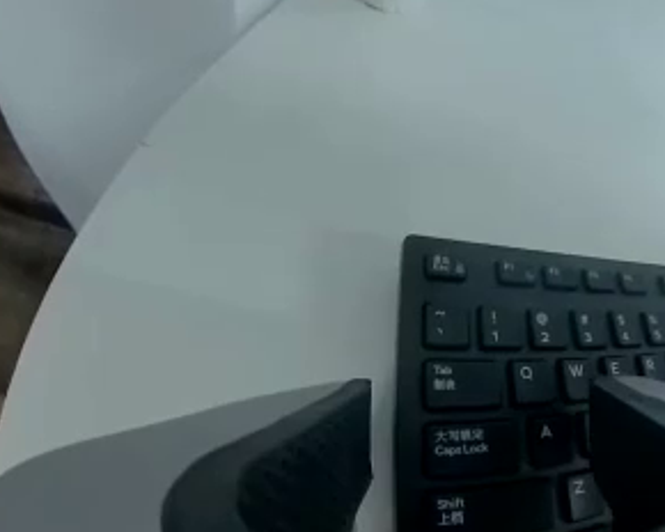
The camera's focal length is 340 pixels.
Input: closest to cam between the surface at (x=634, y=134) and the surface at (x=553, y=517)? Tell me briefly.
Output: Looks like the surface at (x=553, y=517).
Input: I need to know: is the surface at (x=239, y=283) nearer the camera than the surface at (x=180, y=81) is? Reply YES or NO.
Output: YES
Input: what depth is the surface at (x=498, y=143) at
Tell me briefly.
Output: Around 18.8 centimeters.
Input: How far does the camera sit from the surface at (x=562, y=523)? Tell me briefly.
Output: Roughly 8.1 centimeters.
Input: Tell me the distance between the surface at (x=553, y=517) and the surface at (x=306, y=1). Tell me briefly.
Output: 38.3 centimeters
Input: Report the depth value at the surface at (x=306, y=1). Tell me briefly.
Output: The camera is 27.6 centimeters from the surface at (x=306, y=1).
